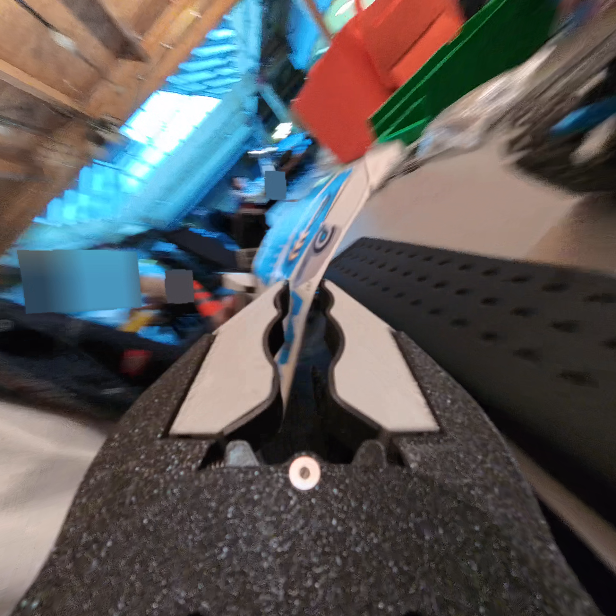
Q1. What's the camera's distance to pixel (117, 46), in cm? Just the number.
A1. 369.0

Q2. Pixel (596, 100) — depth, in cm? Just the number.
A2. 14.2

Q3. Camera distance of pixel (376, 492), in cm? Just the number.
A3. 4.9

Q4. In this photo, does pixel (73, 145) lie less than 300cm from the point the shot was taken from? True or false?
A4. false

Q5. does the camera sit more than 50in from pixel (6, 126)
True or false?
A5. true

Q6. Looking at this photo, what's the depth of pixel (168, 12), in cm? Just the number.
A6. 380.7

